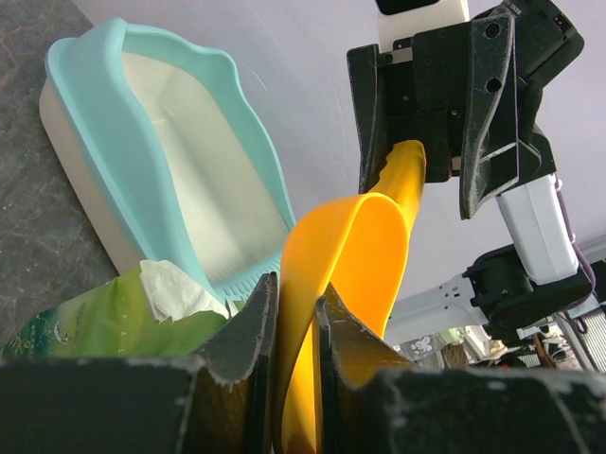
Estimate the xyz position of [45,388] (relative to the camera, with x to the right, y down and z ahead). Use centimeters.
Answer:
(-2.1, 1.3, 3.2)

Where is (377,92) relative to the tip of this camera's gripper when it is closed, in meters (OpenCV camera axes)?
(0.051, -0.108, 0.120)

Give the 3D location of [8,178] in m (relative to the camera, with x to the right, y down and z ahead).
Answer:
(-0.350, -0.058, 0.481)

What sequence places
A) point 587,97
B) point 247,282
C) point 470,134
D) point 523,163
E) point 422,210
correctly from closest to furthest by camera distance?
point 470,134 → point 523,163 → point 247,282 → point 587,97 → point 422,210

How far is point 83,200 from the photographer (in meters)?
0.522

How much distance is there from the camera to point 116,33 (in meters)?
0.480

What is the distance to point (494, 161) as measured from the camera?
0.259 m

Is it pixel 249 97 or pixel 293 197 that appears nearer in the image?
pixel 249 97

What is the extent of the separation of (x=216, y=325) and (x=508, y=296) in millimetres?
413

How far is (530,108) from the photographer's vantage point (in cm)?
33.3

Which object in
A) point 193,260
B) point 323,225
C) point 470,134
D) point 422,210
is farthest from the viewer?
point 422,210

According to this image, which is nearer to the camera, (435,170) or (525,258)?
(435,170)

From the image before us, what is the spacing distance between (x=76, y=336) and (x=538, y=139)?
15.81 inches

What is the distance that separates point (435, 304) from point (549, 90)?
0.431 meters

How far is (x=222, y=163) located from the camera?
0.761 m

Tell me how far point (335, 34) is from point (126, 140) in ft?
1.408

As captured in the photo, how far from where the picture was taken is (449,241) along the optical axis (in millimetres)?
880

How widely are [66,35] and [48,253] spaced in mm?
405

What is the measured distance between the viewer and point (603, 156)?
734 mm

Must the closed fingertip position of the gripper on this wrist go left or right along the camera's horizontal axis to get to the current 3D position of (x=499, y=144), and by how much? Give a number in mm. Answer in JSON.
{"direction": "right", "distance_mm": 125}

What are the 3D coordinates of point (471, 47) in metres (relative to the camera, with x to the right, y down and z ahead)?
(0.101, -0.108, 0.246)

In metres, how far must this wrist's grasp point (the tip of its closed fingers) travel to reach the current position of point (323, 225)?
0.022

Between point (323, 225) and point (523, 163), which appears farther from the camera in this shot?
point (523, 163)

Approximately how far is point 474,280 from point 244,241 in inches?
15.71

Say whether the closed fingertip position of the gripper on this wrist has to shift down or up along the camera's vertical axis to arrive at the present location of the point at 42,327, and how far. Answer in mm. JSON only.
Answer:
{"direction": "down", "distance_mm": 57}

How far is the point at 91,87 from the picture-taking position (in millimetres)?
480

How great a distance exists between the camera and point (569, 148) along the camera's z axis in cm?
73.9
